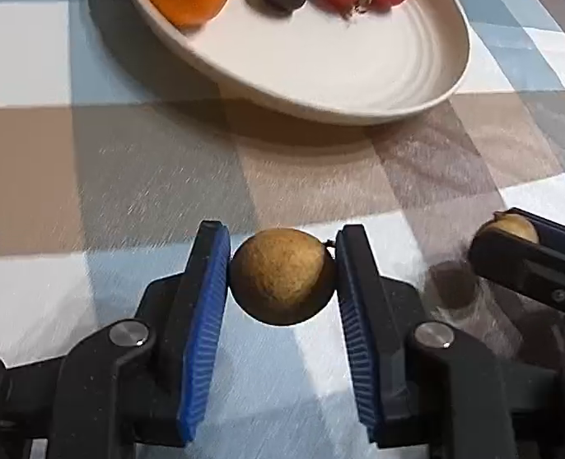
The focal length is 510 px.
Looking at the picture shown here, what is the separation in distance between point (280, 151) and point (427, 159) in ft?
0.251

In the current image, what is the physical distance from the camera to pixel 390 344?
0.089m

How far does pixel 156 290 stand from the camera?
105 millimetres

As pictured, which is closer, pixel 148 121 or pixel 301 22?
pixel 148 121

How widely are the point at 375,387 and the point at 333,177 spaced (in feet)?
0.466

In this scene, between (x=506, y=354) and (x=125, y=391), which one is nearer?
(x=125, y=391)

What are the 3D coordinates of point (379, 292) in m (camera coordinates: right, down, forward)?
(0.020, 0.013, 0.104)

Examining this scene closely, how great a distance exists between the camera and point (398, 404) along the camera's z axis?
0.079 m

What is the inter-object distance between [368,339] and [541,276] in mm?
103

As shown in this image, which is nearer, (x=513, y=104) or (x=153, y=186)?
(x=153, y=186)

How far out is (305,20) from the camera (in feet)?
0.832

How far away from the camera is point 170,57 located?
0.217m

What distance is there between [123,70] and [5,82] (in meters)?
0.053

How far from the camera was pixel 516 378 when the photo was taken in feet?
0.260

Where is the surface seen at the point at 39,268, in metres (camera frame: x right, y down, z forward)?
(-0.080, 0.017, 0.157)

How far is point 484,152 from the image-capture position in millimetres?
257

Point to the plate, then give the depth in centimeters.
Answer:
(377,76), 25.1 centimeters

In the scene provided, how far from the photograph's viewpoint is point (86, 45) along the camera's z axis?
20.4 cm
